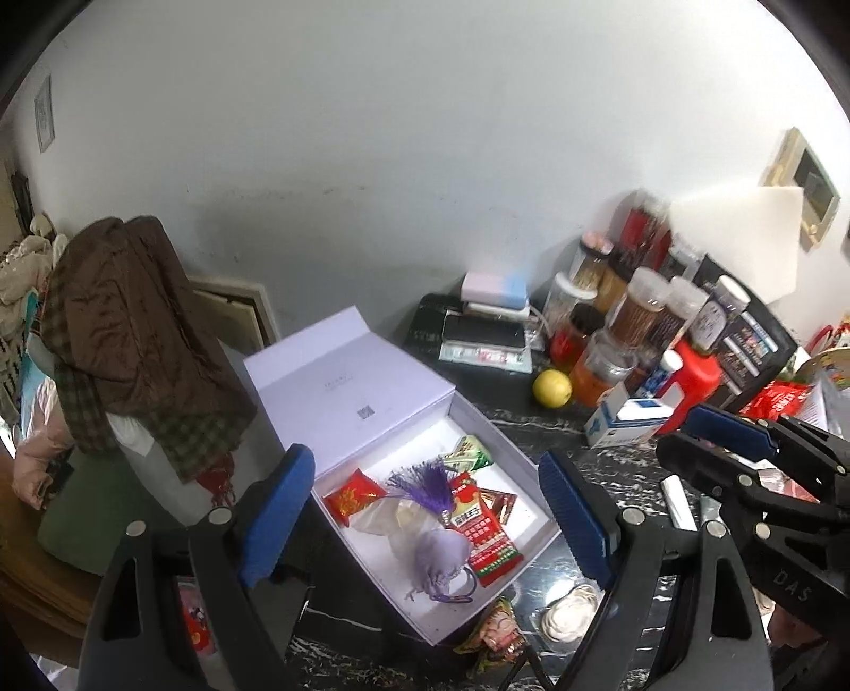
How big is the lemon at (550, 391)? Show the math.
Physical size ≈ 5.9 cm
Edge pixels: (543, 407), (561, 371)
Size in pixels = √((561 - 543)² + (407 - 371)²) = 40 px
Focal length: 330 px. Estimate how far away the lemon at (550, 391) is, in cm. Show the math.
Distance = focal length · physical size / size in pixels = 330 · 5.9 / 40 = 48.7 cm
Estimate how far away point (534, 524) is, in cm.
35.4
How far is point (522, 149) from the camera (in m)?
0.409
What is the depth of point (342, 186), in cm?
52.6
